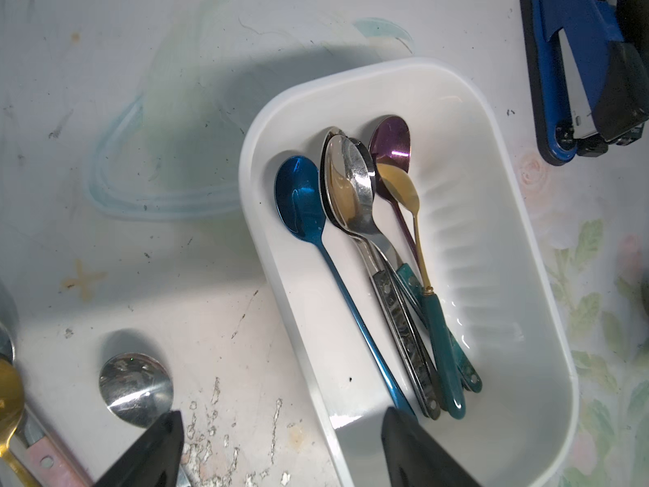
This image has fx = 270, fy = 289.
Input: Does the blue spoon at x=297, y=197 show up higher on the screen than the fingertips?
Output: yes
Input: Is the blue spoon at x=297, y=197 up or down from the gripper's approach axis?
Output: up
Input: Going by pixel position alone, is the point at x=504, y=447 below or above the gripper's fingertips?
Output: below
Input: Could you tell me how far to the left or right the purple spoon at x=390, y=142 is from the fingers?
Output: 75 mm to the right
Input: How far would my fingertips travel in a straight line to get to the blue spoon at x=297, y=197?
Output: approximately 117 mm
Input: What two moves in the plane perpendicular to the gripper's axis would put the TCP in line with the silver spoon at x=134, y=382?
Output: 83 mm to the left, 40 mm down
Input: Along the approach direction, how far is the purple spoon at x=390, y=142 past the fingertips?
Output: approximately 143 mm
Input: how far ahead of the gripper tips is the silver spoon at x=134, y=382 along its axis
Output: approximately 43 mm
